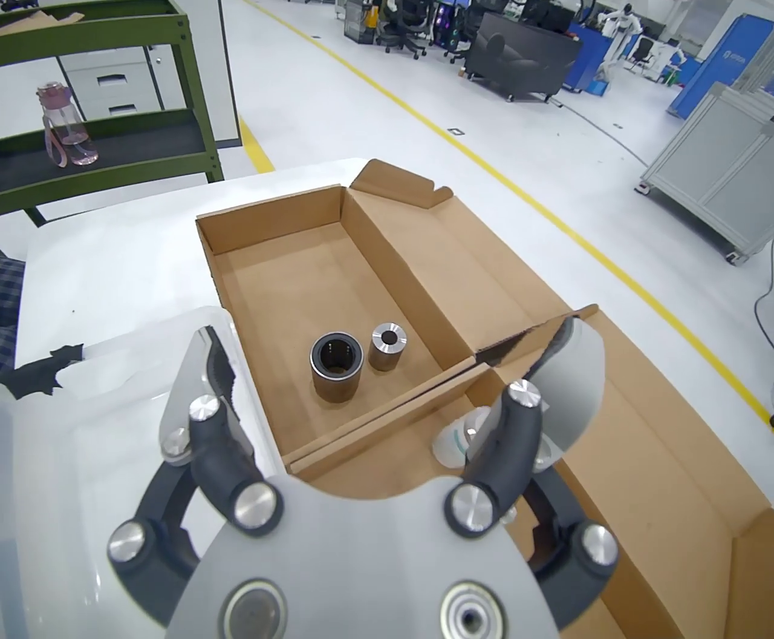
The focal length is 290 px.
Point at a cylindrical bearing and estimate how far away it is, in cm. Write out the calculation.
Location: (337, 353)
Edge pixels: (311, 367), (361, 367)
Size in the image = 361 - 311 = 50 px
Real size ~ 4.7 cm
Distance = focal length * real size / size in the image = 290 * 4.7 / 50 = 27.3 cm
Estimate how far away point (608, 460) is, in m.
0.276
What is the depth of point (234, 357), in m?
0.242
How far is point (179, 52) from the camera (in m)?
0.627
